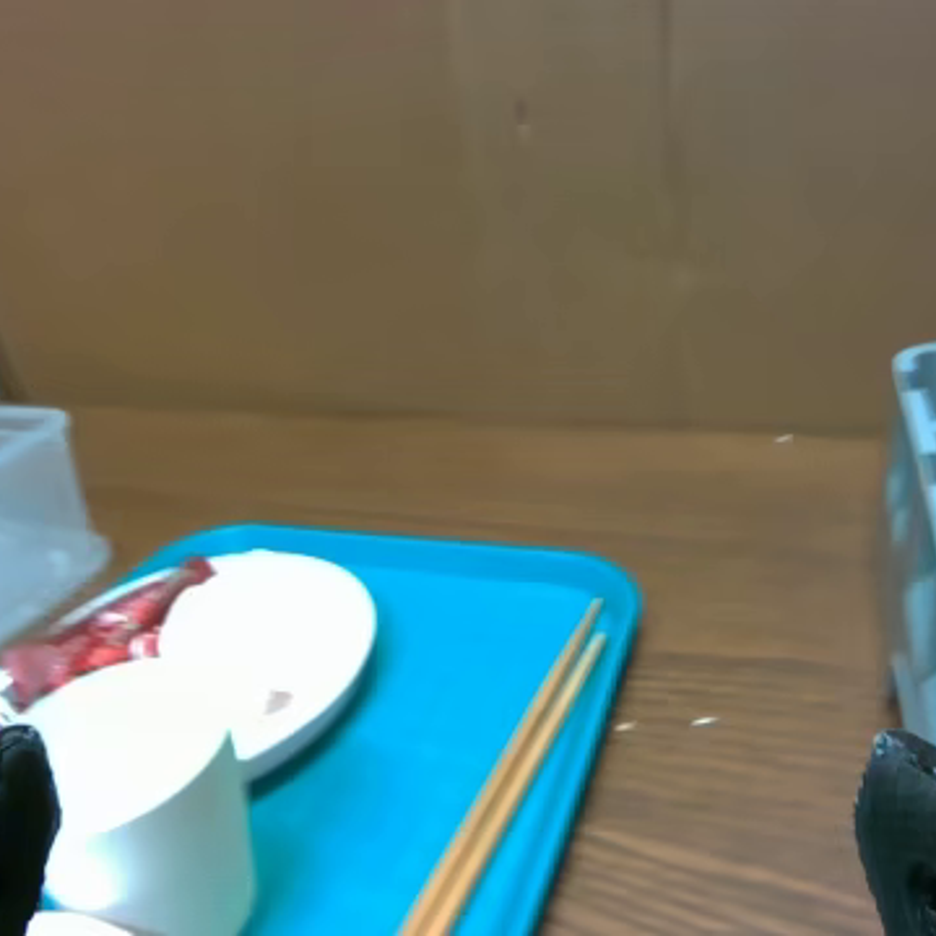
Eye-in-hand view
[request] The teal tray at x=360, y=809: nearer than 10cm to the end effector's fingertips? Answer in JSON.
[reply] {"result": false}
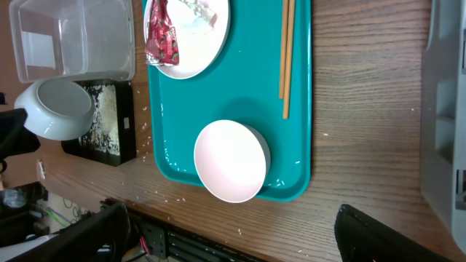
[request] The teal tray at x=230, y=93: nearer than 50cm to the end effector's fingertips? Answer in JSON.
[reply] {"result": true}
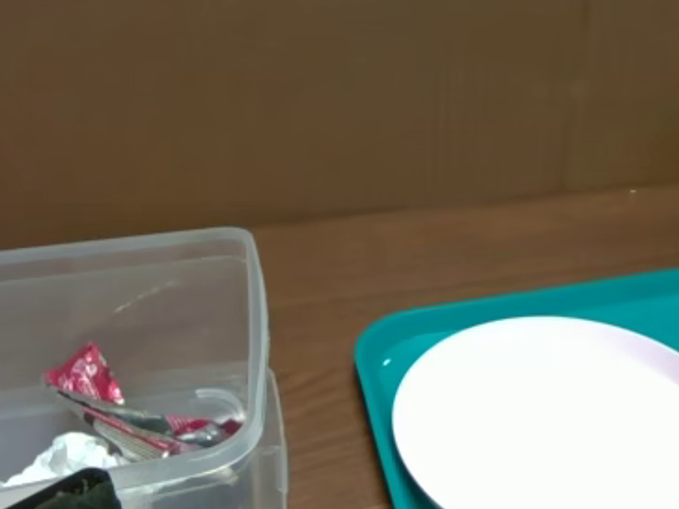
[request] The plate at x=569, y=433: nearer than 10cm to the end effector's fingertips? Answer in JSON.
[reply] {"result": false}
